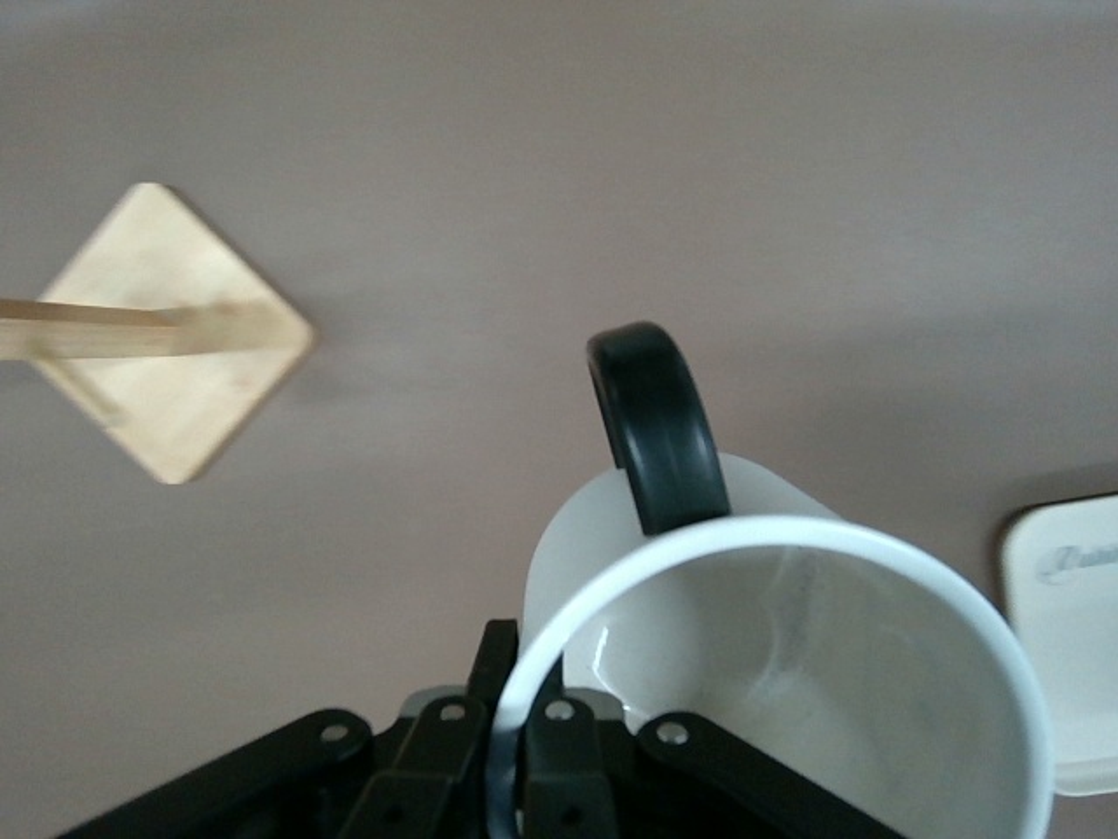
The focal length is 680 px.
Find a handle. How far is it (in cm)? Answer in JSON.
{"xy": [655, 420], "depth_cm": 11.7}
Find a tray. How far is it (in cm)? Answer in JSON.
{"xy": [1066, 595], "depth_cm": 48.3}
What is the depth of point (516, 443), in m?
0.491
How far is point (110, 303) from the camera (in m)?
0.483
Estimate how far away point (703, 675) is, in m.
0.194
